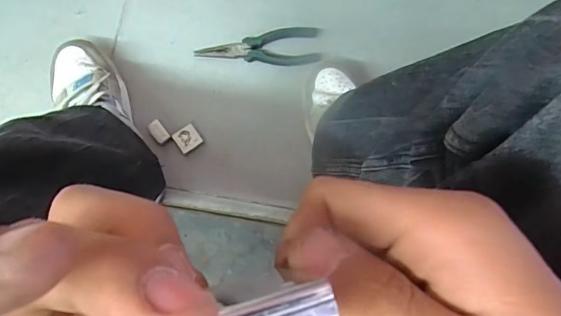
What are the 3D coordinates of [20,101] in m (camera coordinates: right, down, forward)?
(-0.420, -0.091, 0.676)

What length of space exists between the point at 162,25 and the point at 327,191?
2.186 feet

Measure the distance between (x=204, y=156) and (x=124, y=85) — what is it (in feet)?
0.58

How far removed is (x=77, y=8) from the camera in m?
0.72

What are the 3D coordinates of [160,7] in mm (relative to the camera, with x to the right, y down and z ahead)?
(-206, -257, 713)

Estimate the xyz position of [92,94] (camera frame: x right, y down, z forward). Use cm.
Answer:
(-25.6, -8.6, 56.8)

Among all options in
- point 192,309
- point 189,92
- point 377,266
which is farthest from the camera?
point 189,92

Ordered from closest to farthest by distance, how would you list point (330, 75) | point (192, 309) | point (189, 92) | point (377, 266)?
1. point (192, 309)
2. point (377, 266)
3. point (330, 75)
4. point (189, 92)

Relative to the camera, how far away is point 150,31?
706 mm

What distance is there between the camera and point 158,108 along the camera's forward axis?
66.8 cm

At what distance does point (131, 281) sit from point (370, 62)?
24.45 inches

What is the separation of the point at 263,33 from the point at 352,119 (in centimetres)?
31.5

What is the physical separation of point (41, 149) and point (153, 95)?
1.000ft

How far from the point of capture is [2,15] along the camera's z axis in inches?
28.23

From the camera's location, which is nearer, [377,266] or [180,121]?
[377,266]

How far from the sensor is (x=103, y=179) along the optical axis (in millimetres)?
468

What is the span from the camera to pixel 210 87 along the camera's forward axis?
0.68 m

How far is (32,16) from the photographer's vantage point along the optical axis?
722 millimetres

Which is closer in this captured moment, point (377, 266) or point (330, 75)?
point (377, 266)

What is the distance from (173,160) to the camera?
65.4 centimetres

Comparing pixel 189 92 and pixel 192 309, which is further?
pixel 189 92

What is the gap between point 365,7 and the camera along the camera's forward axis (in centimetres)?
68.1

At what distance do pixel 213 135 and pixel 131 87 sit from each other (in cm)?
15.7
